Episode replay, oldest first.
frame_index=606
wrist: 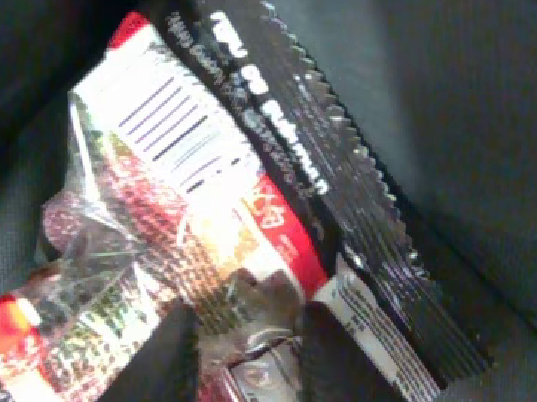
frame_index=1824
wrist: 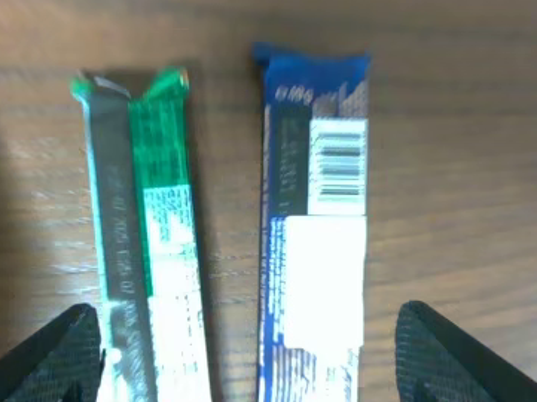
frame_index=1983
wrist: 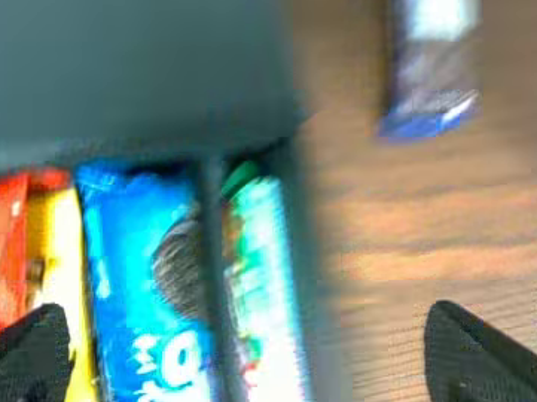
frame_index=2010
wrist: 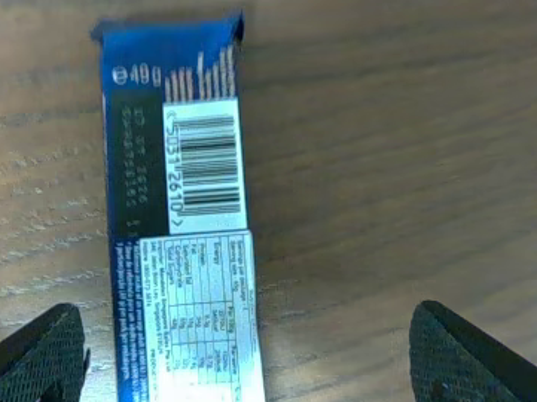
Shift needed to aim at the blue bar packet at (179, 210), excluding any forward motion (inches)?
left by 0.6 in, up by 0.5 in
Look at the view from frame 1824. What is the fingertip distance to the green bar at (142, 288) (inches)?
2.7 in
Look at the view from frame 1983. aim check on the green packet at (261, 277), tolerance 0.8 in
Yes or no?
no
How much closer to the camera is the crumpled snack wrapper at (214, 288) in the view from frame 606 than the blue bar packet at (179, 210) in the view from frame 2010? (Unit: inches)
0.9 in
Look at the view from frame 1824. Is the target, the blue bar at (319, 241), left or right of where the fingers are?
right
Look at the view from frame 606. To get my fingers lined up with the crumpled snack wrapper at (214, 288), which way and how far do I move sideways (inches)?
left by 0.2 in
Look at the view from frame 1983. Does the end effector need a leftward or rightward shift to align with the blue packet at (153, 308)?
left
